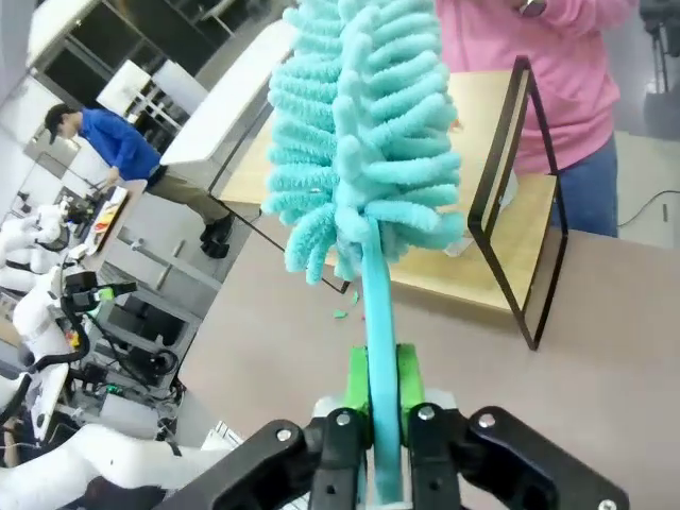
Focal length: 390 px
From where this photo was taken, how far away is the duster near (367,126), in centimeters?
About 13.0 centimeters

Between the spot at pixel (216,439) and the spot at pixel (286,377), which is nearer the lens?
The spot at pixel (286,377)

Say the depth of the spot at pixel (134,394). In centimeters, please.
About 201.3 centimeters

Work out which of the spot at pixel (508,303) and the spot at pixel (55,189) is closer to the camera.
The spot at pixel (508,303)

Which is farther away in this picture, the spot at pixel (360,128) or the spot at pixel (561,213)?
The spot at pixel (561,213)

